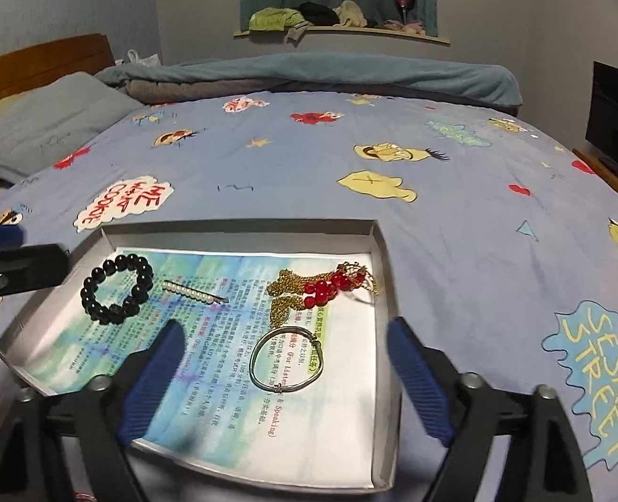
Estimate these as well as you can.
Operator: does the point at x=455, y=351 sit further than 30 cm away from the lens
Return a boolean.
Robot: False
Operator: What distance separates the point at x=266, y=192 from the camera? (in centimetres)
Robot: 35.1 cm.
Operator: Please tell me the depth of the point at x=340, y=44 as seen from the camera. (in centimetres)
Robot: 173.1 cm.
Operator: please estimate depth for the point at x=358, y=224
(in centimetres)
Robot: 23.1 cm.
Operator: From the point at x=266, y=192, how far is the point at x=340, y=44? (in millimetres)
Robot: 2014 mm.
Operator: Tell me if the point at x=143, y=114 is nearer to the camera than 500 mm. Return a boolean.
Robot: False
